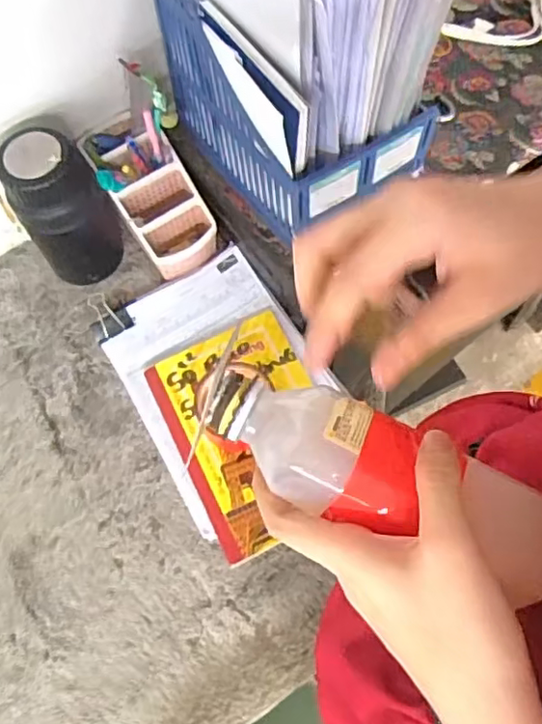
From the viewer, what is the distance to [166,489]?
682 millimetres

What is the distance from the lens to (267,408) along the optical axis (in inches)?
11.77

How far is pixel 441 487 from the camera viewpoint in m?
0.258

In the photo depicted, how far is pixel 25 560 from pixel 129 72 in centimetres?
53.8

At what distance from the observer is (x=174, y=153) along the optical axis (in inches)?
29.16

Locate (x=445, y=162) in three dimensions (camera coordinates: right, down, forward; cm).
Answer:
(20.9, -24.0, 73.7)

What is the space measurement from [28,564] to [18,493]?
0.079 m

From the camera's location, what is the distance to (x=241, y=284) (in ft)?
2.526

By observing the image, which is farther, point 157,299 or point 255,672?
point 157,299

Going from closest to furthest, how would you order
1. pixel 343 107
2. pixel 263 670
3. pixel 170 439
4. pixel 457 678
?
1. pixel 457 678
2. pixel 343 107
3. pixel 263 670
4. pixel 170 439

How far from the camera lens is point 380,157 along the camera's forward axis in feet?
2.009

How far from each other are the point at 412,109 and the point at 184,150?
0.310 meters

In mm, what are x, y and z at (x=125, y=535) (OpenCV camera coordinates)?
(-158, 188, 666)

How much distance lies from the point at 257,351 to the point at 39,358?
270mm

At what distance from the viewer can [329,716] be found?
0.436 meters

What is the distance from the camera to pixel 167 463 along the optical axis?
690mm

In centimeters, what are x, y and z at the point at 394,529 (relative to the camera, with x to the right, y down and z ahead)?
(5.5, 7.5, 27.6)

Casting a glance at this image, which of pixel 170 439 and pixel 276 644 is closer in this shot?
pixel 276 644

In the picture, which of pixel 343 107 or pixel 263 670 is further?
pixel 263 670

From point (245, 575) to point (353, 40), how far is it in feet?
1.699

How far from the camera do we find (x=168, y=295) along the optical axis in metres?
0.769

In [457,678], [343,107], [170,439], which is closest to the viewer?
[457,678]

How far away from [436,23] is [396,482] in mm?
428
